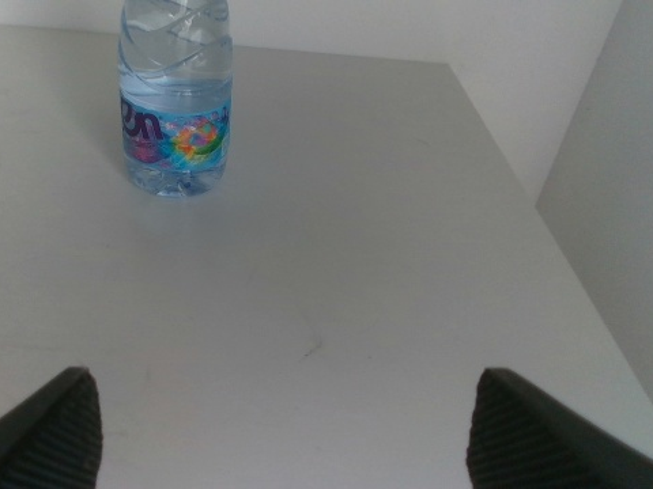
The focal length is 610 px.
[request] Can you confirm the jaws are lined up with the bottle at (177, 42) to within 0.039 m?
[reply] no
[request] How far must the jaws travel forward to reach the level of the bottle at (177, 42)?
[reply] The forward distance from the fingertips along the gripper's axis to the bottle at (177, 42) is 23.9 cm.
